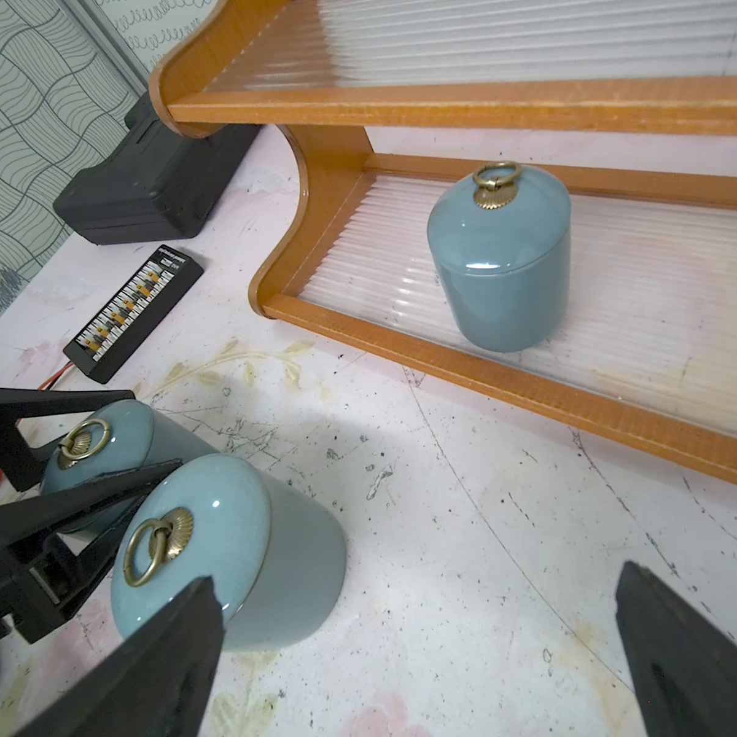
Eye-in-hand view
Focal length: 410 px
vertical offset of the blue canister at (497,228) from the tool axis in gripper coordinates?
up by 5.2 centimetres
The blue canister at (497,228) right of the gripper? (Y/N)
Y
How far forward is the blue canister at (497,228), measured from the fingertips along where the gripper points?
14.4 centimetres
